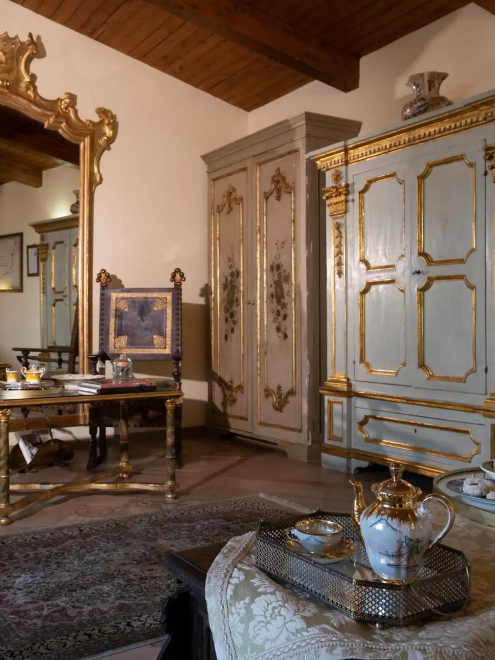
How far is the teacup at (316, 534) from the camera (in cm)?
112.8
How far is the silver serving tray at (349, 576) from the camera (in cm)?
96.9
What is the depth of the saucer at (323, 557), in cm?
110.0
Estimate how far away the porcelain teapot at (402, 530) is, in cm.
98.2
